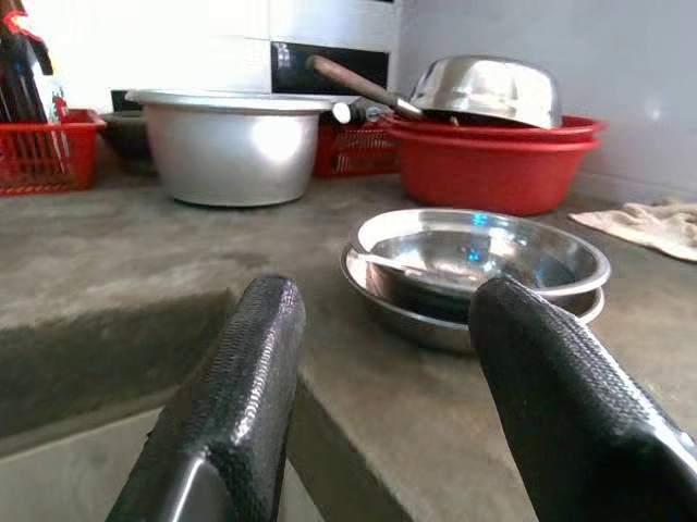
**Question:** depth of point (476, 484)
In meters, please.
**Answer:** ~0.175 meters

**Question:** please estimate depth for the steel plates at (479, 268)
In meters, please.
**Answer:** ~0.325 meters

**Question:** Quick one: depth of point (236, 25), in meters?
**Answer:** ~0.794 meters

